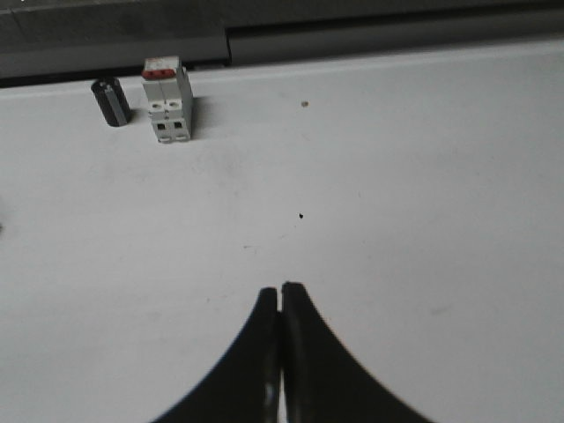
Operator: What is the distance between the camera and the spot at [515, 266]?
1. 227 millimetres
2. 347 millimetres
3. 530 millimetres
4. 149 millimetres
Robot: 2. 347 millimetres
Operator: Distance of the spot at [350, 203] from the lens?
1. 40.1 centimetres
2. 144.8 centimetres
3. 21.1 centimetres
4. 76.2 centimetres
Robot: 1. 40.1 centimetres
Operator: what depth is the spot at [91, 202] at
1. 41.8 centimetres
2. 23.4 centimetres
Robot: 1. 41.8 centimetres
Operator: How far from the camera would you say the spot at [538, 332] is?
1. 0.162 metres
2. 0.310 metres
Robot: 2. 0.310 metres
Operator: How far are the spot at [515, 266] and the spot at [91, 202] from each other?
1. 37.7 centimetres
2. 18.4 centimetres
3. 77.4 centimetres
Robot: 1. 37.7 centimetres
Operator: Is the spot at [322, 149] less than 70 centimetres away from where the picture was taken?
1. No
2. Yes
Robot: 2. Yes
